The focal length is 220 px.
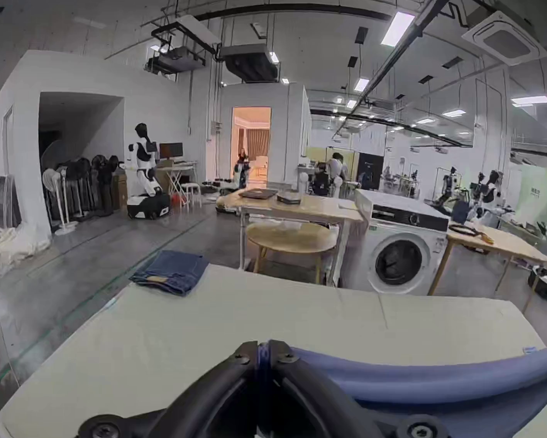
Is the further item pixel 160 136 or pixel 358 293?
pixel 160 136

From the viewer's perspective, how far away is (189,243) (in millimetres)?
2508

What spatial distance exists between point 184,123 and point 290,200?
5.364m

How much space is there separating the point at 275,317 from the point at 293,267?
1463 mm

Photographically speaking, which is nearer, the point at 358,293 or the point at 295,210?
the point at 358,293

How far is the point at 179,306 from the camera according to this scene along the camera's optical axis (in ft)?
2.160

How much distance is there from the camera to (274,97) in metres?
5.701

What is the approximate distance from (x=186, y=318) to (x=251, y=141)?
642.8 centimetres

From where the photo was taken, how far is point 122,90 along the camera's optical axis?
3408 mm

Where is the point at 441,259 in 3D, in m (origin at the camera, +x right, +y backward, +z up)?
(1.277, -1.341, -0.263)

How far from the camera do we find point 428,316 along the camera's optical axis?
0.696 meters

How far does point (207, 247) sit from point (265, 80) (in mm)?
5298

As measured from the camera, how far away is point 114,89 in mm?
3211

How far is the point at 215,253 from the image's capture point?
2313mm

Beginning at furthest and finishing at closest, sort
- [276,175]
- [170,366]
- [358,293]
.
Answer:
1. [276,175]
2. [358,293]
3. [170,366]

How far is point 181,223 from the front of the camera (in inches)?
125.95

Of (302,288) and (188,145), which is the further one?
(188,145)

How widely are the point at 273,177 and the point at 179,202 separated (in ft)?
9.836

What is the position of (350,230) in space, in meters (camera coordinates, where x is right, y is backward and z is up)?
(0.594, -1.632, -0.081)

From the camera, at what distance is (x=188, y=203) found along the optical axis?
4304mm

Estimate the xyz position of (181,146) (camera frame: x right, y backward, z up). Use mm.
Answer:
(-2345, -5248, 1931)

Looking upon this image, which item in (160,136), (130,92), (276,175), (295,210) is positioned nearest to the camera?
(295,210)

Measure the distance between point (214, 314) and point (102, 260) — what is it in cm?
213.2
